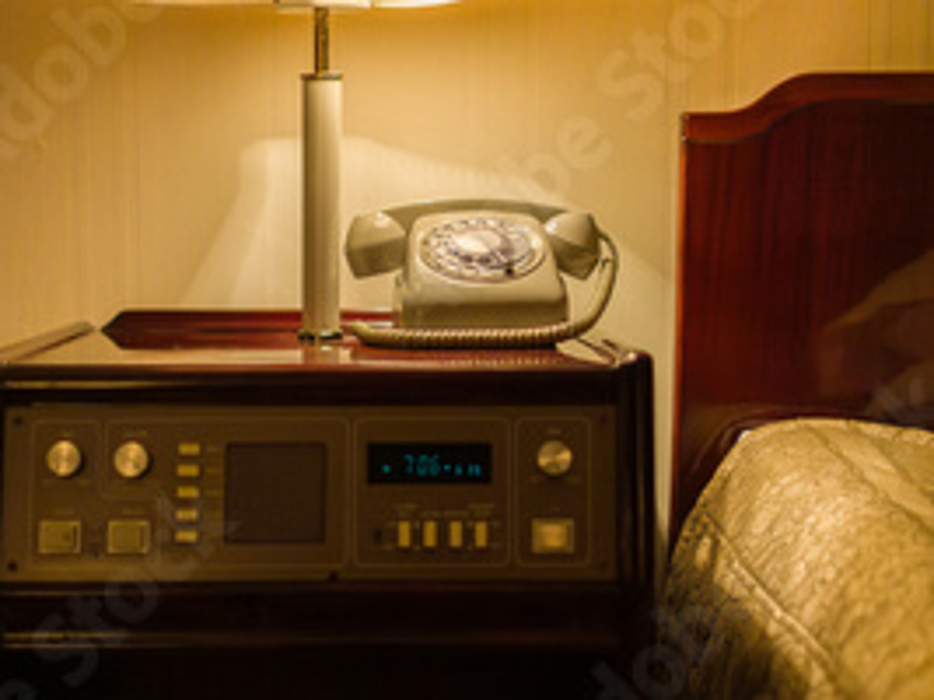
the lamp stem width (real) - 0.1 ft
camera-to-telephone handset distance - 6.9 ft
the illuminated display max extent - 0.3 ft
